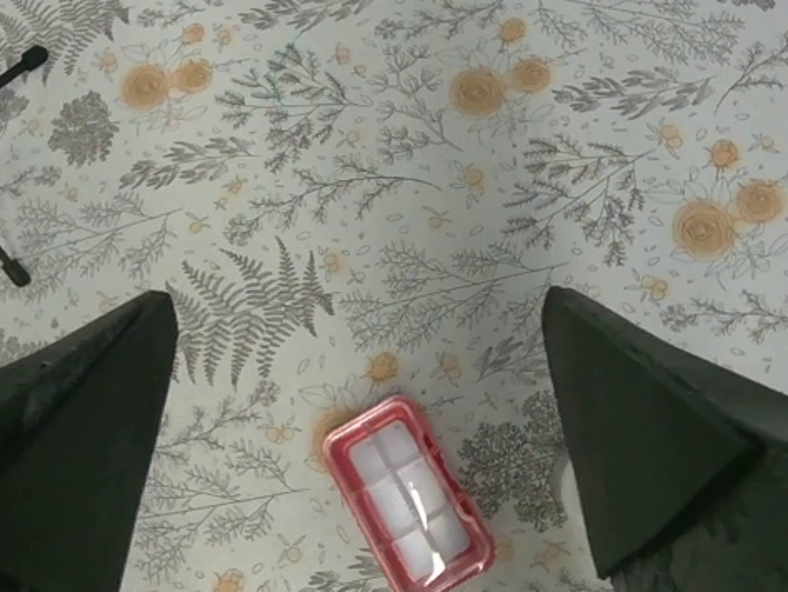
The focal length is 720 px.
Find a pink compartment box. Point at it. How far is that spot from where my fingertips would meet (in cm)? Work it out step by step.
Where the fingertips would meet: at (357, 303), depth: about 14.9 cm
Pink compartment box: at (415, 514), depth: about 45.8 cm
Ahead = object depth - fingertip depth = 45.8 - 14.9 = 30.9 cm
Right of the fingertips: about 3.5 cm
Down from the fingertips: about 17.3 cm
Distance = sqrt(ahead^2 + right^2 + down^2) = sqrt(30.9^2 + 3.5^2 + 17.3^2) = 35.6 cm
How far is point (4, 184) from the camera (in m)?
0.572
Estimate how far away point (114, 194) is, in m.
0.555
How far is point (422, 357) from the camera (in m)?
0.488
